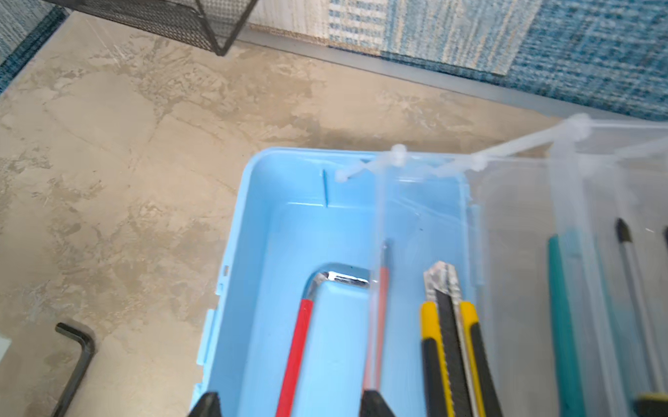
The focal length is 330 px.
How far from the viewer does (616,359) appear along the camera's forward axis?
6.04 inches

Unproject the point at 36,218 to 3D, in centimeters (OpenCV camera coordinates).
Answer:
(-32.1, 1.0, 32.3)

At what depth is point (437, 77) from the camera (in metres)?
0.38

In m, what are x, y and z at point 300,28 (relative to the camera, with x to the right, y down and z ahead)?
(-0.044, -0.207, 0.422)

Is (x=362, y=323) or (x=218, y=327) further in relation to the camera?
(x=362, y=323)

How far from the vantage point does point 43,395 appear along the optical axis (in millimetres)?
250

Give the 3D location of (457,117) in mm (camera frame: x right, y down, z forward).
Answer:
(117, -81, 350)

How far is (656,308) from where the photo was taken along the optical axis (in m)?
0.16

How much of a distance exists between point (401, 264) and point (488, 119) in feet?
0.54

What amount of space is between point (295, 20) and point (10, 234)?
1.295ft

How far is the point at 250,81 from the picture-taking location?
386 mm

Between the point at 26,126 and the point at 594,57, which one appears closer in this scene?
the point at 594,57

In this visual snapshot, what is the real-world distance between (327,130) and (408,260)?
148 mm

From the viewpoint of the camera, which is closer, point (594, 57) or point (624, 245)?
point (624, 245)

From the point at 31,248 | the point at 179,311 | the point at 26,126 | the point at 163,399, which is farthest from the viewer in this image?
the point at 26,126

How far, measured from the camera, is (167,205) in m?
0.32

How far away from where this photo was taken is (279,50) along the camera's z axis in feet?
1.33

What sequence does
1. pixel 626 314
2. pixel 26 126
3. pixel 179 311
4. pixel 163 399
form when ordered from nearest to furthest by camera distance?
pixel 626 314 < pixel 163 399 < pixel 179 311 < pixel 26 126

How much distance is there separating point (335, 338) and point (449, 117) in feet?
0.74

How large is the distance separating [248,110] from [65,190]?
0.22 metres

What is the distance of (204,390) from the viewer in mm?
185

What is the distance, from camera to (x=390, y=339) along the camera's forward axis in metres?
0.26

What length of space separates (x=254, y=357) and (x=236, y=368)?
25mm
